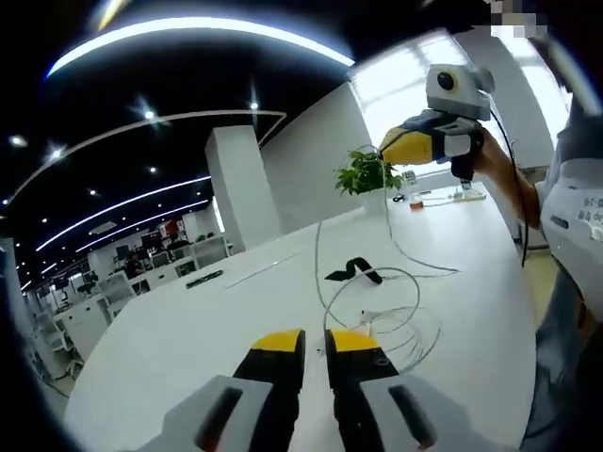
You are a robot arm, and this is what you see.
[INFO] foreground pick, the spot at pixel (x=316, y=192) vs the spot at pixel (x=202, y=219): the spot at pixel (x=316, y=192)
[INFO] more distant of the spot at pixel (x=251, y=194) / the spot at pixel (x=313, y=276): the spot at pixel (x=251, y=194)
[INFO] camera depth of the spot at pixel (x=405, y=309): 0.18 metres
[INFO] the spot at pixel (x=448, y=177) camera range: 1.83 metres
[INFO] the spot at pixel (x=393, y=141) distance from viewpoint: 0.14 metres
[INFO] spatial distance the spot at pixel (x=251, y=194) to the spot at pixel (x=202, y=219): 2.89 metres
